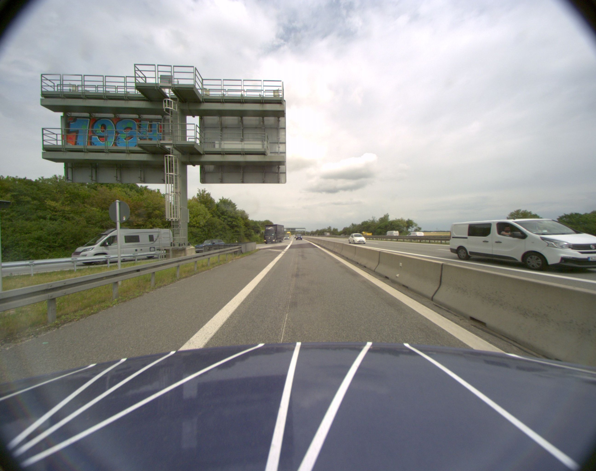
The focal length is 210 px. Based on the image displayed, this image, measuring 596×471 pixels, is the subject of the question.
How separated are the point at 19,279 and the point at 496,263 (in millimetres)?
21169

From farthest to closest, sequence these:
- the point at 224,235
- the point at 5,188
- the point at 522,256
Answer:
1. the point at 224,235
2. the point at 5,188
3. the point at 522,256

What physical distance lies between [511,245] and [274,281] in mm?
9643

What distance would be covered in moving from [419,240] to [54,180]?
56.2m

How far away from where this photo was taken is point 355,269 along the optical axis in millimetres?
9427

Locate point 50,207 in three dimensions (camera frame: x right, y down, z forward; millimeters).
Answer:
(-23437, -2821, 19694)

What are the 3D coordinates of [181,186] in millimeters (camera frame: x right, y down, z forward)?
(-7222, -3124, 12818)

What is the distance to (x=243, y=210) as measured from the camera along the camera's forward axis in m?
50.4

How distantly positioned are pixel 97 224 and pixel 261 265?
72.2ft

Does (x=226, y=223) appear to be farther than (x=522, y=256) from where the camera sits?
Yes

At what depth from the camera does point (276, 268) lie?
33.9 ft

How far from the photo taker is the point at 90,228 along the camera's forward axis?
21.5 metres

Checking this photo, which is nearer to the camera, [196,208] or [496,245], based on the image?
[496,245]

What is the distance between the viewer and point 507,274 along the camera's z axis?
7527 millimetres

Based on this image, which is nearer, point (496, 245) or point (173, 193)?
point (496, 245)

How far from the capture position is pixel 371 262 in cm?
875

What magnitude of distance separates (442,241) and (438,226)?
37.2 inches

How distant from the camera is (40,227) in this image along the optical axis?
18.0 metres

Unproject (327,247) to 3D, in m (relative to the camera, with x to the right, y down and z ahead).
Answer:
(2.93, 1.04, 21.93)

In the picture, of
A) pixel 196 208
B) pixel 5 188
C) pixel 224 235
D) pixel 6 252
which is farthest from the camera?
pixel 224 235

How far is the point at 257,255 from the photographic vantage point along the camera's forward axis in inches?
676

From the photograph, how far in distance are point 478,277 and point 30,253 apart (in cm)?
2913

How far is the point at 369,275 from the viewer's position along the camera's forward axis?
8.18 m
